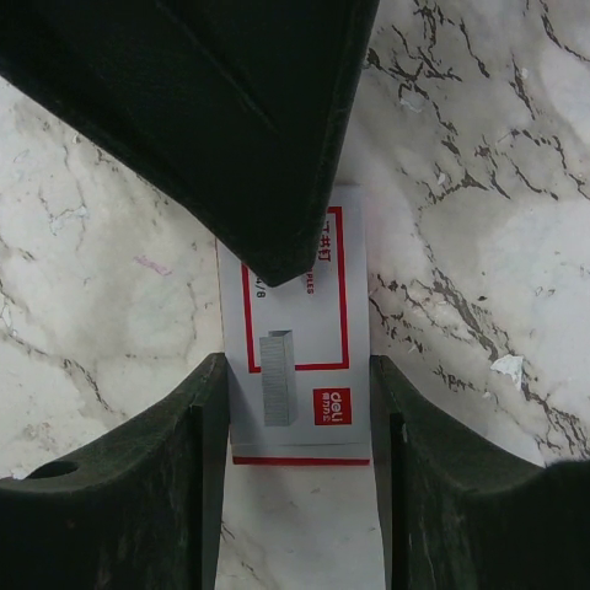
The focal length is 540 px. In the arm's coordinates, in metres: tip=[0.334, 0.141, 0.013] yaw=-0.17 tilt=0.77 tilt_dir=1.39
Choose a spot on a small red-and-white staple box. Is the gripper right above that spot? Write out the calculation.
Small red-and-white staple box: at (347, 320)
Where the gripper would land: (305, 365)
Offset right in the picture ≈ 0.012 m
Offset up in the picture ≈ 0.013 m
Picture right, in the arm's axes = (cos(yaw), sin(yaw)) = (cos(-0.17), sin(-0.17)) = (0.986, -0.169)
Picture up, in the arm's axes = (-sin(yaw), cos(yaw)) = (0.169, 0.986)
Move = offset right × picture right + offset up × picture up = 0.012 × (0.986, -0.169) + 0.013 × (0.169, 0.986) = (0.014, 0.011) m
Goal = tip + move = (0.334, 0.141) + (0.014, 0.011) = (0.348, 0.152) m
Length of the move = √(0.014² + 0.011²) = 0.018 m
Lined up (within 0.02 m)? 0.018 < 0.02, so yes
